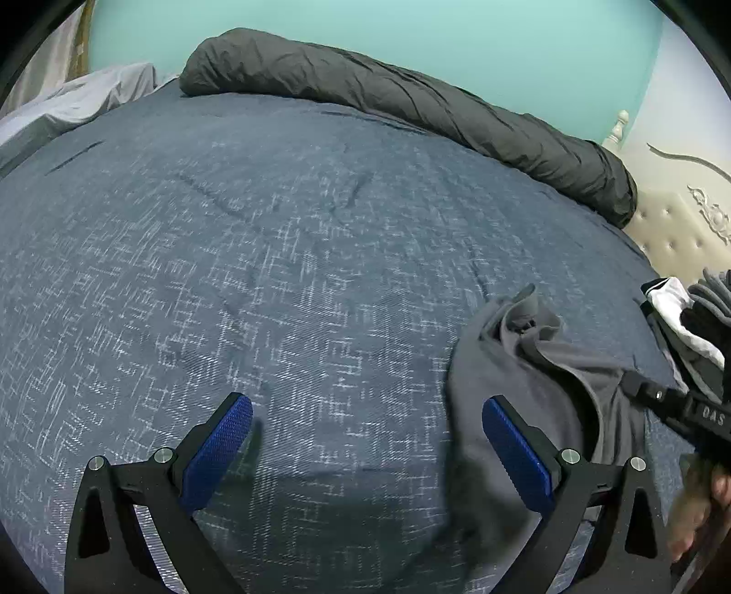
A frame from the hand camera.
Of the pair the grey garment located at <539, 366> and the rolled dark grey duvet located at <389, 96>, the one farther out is the rolled dark grey duvet.
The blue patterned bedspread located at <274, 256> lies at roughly 19.7 cm from the camera.
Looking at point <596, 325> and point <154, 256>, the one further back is point <596, 325>.
